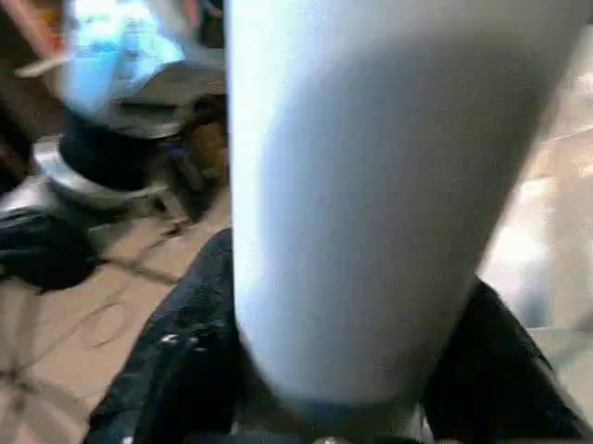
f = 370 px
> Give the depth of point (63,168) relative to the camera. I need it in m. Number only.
0.199
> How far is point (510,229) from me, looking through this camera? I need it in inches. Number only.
11.4
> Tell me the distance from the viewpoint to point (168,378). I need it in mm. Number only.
57
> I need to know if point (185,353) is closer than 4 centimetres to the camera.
No
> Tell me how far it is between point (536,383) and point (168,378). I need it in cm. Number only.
5.9
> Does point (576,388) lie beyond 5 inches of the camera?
Yes
